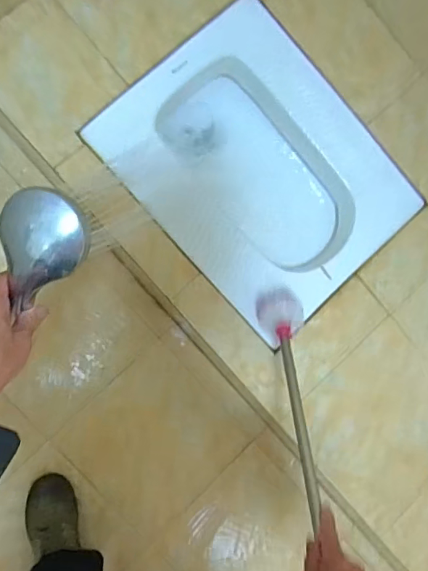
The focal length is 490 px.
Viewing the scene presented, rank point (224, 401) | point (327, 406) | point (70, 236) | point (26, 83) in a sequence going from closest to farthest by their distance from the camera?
point (70, 236), point (26, 83), point (327, 406), point (224, 401)

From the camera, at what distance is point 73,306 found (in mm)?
966

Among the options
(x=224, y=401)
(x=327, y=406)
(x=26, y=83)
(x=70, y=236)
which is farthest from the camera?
(x=224, y=401)

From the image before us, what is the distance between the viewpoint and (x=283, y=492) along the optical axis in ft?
3.418

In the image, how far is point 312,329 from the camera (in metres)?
0.921

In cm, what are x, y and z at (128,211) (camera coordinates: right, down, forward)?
(-14.8, -12.6, 84.3)

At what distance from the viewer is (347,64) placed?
0.979 meters

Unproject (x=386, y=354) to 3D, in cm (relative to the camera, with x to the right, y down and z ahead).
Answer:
(32.6, 13.2, 93.4)

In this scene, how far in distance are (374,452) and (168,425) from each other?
405 mm

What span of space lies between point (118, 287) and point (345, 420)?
0.511m

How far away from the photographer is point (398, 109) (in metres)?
0.964

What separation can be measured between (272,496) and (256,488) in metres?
0.042

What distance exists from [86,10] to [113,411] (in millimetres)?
741

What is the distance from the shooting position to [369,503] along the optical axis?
0.927 m

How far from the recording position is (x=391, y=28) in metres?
0.965

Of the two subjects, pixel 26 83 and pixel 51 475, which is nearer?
pixel 26 83

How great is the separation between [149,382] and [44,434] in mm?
234

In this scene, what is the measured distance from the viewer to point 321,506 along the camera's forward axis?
598 mm

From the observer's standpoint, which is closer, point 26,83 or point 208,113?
point 26,83

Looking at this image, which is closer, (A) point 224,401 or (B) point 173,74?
(B) point 173,74

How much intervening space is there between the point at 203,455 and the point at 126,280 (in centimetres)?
39.3

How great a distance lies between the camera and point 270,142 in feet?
3.408

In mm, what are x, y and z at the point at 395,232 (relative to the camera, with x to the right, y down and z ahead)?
(345, -99, 954)
